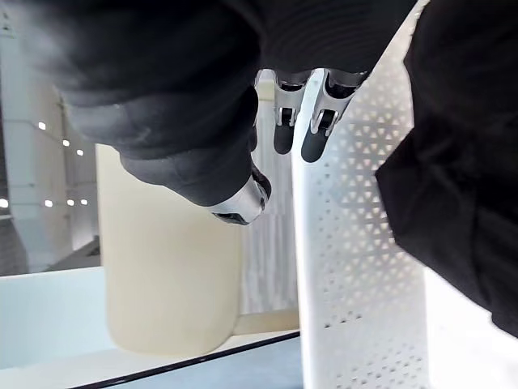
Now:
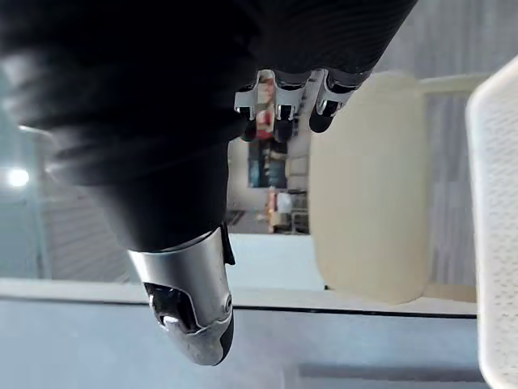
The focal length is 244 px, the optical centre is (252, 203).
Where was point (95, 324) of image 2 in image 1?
out of view
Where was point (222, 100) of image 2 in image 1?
on the gripper
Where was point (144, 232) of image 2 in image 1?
on the gripper
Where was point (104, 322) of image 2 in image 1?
out of view
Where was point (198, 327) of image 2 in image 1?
on the gripper
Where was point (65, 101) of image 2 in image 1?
on the gripper
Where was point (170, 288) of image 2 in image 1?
on the gripper
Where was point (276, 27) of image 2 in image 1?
on the gripper
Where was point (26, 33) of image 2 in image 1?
on the gripper
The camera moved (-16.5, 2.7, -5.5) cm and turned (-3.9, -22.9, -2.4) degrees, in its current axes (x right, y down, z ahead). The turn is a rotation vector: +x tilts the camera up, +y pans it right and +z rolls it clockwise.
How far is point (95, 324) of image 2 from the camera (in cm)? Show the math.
Match in image 1: out of view, so can't triangulate
Depth by eye ≈ 54.7 cm
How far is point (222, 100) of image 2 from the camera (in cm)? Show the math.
Match in image 1: it moves with the camera, so can't triangulate
Depth by eye ≈ 5.7 cm
